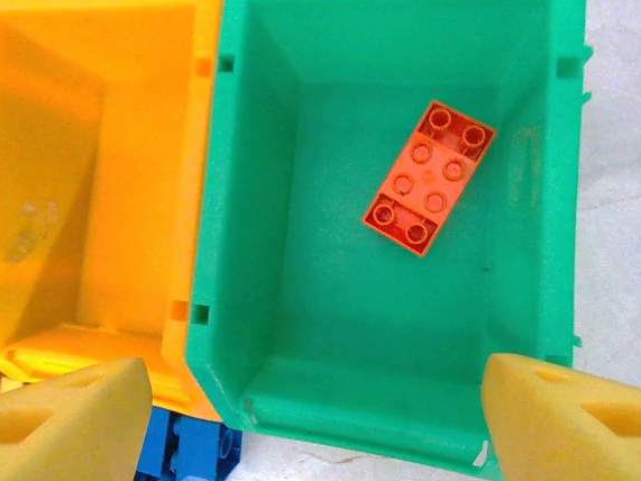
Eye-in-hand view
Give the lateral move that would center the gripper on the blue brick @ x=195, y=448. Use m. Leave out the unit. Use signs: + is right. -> -0.053
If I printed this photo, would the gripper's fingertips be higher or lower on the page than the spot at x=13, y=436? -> higher
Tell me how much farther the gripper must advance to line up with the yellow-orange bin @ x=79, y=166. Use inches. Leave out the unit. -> 6.4
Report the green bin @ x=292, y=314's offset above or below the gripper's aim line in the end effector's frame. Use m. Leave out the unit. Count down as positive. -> 0.070
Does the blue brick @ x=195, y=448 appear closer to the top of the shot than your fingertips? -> no
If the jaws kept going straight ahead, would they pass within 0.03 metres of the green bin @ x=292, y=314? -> no
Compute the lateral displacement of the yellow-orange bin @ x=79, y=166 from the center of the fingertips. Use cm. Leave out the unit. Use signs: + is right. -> -13.0
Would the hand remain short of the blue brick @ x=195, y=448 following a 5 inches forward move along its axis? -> no
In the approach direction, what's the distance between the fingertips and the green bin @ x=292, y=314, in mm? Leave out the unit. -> 108
